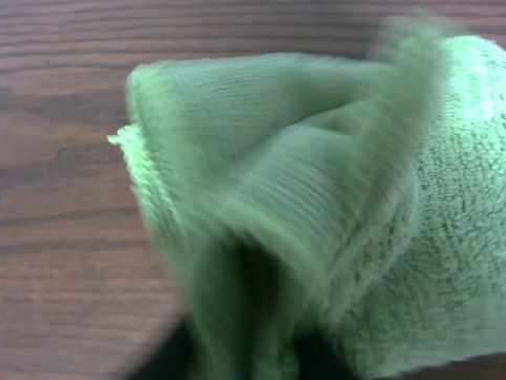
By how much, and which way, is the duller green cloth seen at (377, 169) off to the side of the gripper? It's 4.8 cm to the right.
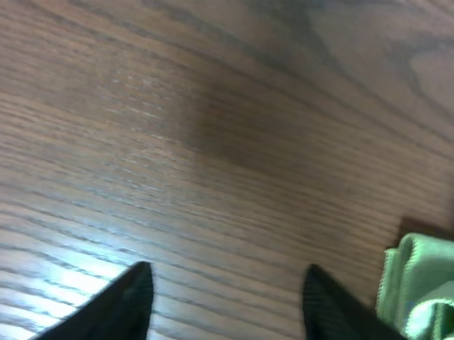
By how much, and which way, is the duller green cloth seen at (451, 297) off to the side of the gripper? It's 13.2 cm to the right.
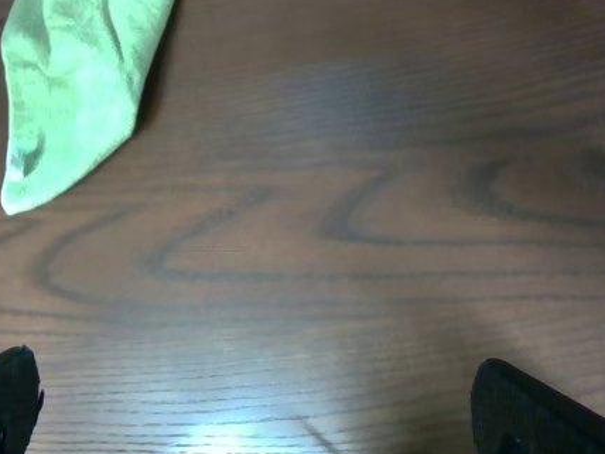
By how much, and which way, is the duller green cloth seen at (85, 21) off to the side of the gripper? It's 12.6 cm to the left.
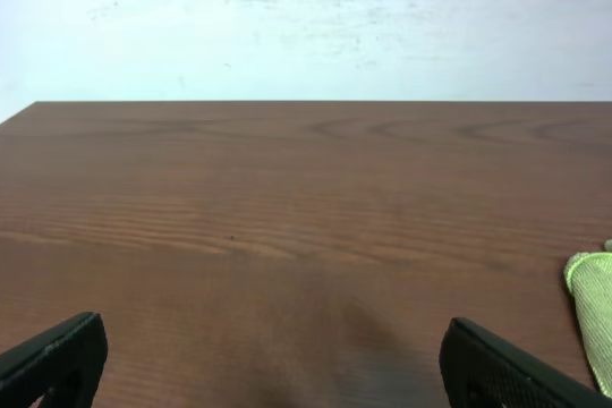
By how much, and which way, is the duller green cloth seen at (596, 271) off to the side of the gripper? It's 24.5 cm to the right.
